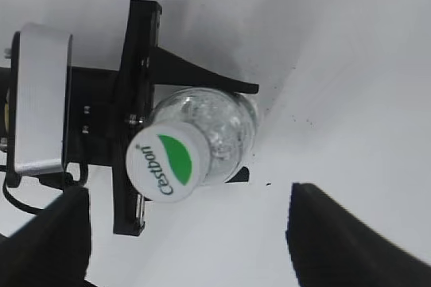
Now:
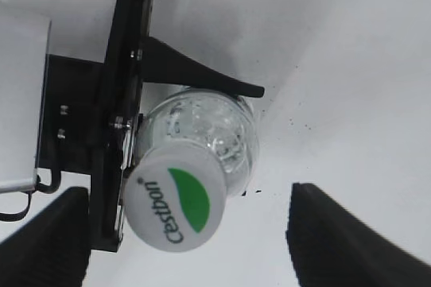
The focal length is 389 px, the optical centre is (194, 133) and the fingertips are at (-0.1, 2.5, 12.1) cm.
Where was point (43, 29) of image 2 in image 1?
[64, 41]
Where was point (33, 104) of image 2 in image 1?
[57, 96]
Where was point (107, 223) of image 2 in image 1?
[129, 210]
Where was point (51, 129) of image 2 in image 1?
[77, 127]
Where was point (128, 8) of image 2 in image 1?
[137, 24]
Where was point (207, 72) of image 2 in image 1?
[206, 74]
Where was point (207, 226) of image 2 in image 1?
[191, 180]
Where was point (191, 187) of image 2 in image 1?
[176, 149]
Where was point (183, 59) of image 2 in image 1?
[185, 63]
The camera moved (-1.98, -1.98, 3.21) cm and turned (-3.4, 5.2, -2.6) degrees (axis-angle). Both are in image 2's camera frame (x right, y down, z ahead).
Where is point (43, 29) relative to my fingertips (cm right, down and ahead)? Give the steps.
Same point in image 1: (64, 41)
Lens distortion: small
With the camera's turn undone = (64, 41) rotated by (3.4, -5.2, 2.6) degrees = (26, 6)
Parallax in y = 6 - 29 = -23 px
Pixels from centre = 6 - 133 = -127 px
Depth = (focal length * move down - pixels from centre * move ahead) / parallax = (389 * (-1.98) - (-127) * 3.21) / (-23) = (-770.22 - (-407.67)) / (-23) = -362.55 / (-23) = 15.8 cm
Right of the camera = (x - centre x) * depth / focal length = (43 - 194) * 15.8 / 389 = -6.1 cm
Down from the camera = (y - centre y) * depth / focal length = (29 - 133) * 15.8 / 389 = -4.2 cm
From the fingertips = (right, down, depth) - fingertips = (-6.1, -4.2, 15.8) - (-0.1, 2.5, 12.1) = (-6.0, -6.7, 3.7) cm
Between the fingers? no
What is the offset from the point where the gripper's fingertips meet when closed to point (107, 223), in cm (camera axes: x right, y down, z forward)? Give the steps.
Same point in image 1: (129, 210)
Lens distortion: small
With the camera's turn undone = (129, 210) rotated by (3.4, -5.2, 2.6) degrees = (90, 184)
Parallax in y = 184 - 223 = -39 px
Pixels from centre = 184 - 133 = 51 px
Depth = (focal length * move down - pixels from centre * move ahead) / parallax = (389 * (-1.98) - 51 * 3.21) / (-39) = (-770.22 - 163.71) / (-39) = -933.93 / (-39) = 23.9 cm
Right of the camera = (x - centre x) * depth / focal length = (107 - 194) * 23.9 / 389 = -5.3 cm
Down from the camera = (y - centre y) * depth / focal length = (223 - 133) * 23.9 / 389 = 5.5 cm
From the fingertips = (right, down, depth) - fingertips = (-5.3, 5.5, 23.9) - (-0.1, 2.5, 12.1) = (-5.2, 3.0, 11.8) cm
Between the fingers? no
